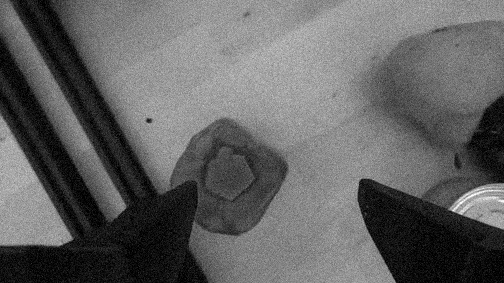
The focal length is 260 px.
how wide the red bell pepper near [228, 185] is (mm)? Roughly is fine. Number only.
60
